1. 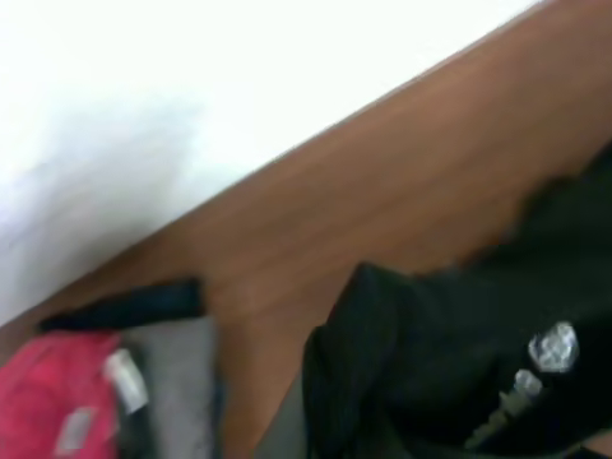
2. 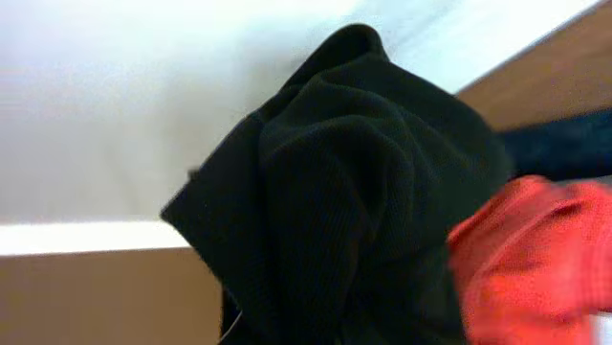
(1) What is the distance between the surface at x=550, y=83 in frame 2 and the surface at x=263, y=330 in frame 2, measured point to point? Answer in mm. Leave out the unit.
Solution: 315
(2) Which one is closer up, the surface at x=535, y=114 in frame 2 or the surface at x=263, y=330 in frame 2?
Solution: surface at x=263, y=330 in frame 2
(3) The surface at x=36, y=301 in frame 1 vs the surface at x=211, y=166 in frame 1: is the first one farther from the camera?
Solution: Yes.
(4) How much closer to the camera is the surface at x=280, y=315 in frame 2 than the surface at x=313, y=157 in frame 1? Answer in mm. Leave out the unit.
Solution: 382
